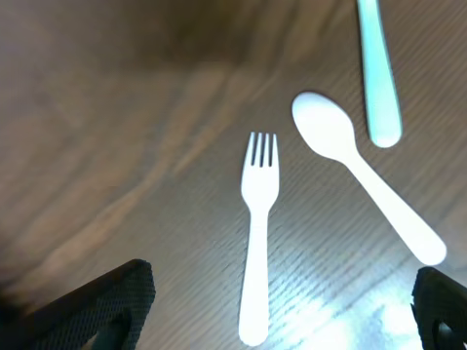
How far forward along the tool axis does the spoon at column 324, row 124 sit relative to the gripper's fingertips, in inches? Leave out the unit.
5.7
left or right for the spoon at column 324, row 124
right
